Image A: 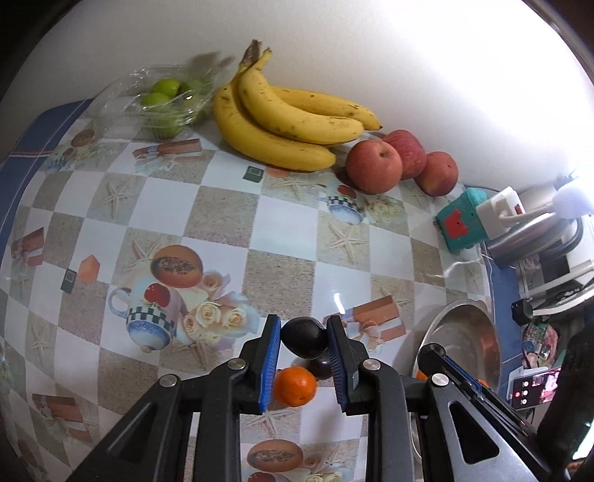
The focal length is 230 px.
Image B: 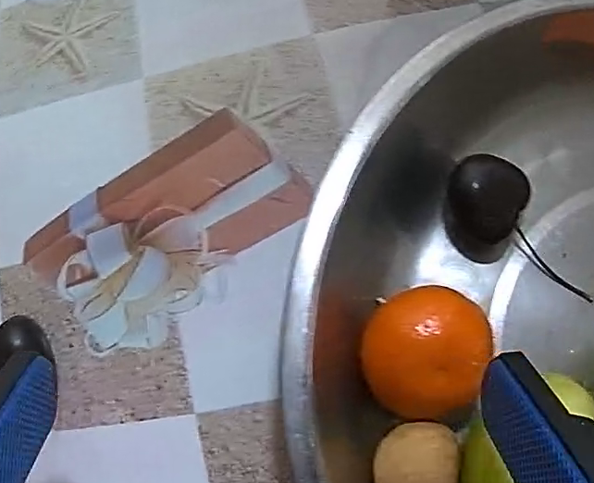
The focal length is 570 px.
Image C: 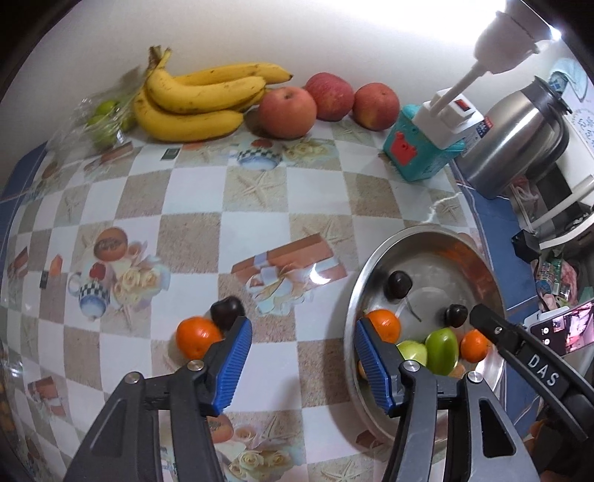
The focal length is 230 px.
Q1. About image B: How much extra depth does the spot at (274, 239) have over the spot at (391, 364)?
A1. Behind the spot at (391, 364), at a greater camera distance, sits the spot at (274, 239), by 1.5 inches.

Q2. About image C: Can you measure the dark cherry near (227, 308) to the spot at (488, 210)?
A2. distance from the dark cherry near (227, 308) to the spot at (488, 210) is roughly 16.9 inches

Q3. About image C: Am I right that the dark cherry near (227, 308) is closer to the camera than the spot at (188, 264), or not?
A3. Yep

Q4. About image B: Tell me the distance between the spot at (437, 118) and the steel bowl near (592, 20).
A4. From the spot at (437, 118) to the steel bowl near (592, 20) it is 2.6 inches.

